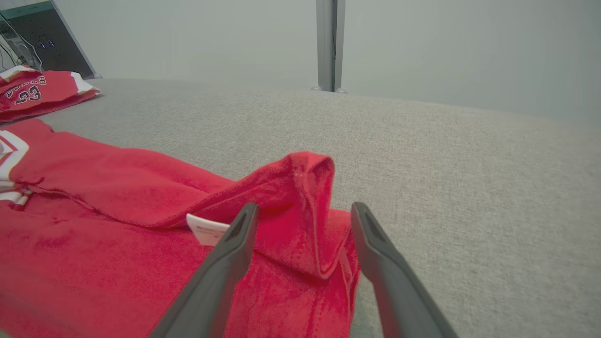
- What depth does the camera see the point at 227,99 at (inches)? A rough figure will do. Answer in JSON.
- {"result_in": 12}
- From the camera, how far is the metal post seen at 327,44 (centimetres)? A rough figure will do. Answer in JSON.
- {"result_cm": 58}
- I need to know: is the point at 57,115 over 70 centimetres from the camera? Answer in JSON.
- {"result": false}
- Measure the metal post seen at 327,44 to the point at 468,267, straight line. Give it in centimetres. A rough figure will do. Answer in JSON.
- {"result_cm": 61}
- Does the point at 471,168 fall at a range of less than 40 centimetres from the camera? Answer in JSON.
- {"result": true}
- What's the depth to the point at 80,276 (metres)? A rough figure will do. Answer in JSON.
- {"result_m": 0.13}
